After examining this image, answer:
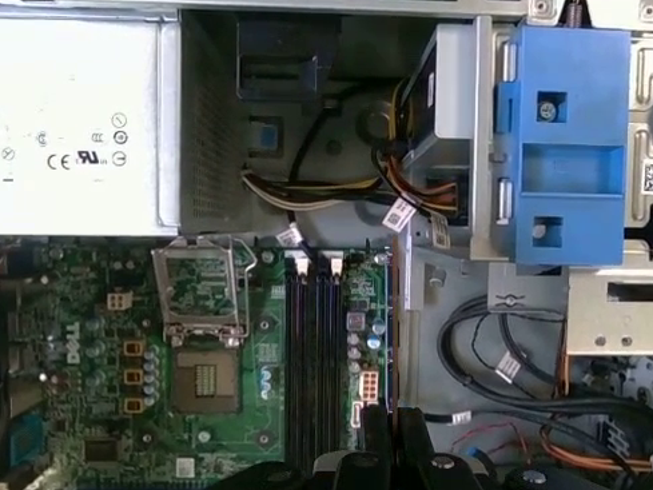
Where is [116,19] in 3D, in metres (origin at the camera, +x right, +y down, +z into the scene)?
(-0.074, -0.079, 0.191)

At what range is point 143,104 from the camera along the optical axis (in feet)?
0.63

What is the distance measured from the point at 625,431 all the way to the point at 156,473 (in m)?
0.30

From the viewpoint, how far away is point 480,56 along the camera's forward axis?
0.18 meters

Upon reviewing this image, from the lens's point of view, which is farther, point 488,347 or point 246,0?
point 488,347

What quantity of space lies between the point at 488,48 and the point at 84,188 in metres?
0.15

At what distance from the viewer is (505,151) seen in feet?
0.61

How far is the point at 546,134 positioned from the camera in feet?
0.58

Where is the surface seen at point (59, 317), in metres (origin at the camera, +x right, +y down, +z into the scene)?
(-0.168, 0.046, 0.340)

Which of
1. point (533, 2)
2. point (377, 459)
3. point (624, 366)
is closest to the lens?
point (377, 459)

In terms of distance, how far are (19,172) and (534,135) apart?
0.598ft

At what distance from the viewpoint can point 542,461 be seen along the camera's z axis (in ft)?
1.07

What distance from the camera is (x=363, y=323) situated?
0.33m

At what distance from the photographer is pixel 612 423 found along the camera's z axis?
33.5 centimetres

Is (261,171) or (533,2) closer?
(533,2)

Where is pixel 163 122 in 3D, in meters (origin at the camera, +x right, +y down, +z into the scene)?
(-0.058, -0.044, 0.193)

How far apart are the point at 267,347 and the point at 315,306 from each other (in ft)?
0.14

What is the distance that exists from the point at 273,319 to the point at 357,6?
20.7 cm

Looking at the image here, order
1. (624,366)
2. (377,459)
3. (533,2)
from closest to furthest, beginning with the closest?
(377,459)
(533,2)
(624,366)

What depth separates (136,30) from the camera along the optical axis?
19.1 centimetres

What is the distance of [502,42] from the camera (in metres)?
0.18

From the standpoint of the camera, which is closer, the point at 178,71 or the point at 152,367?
the point at 178,71

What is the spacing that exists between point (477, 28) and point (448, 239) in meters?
0.14
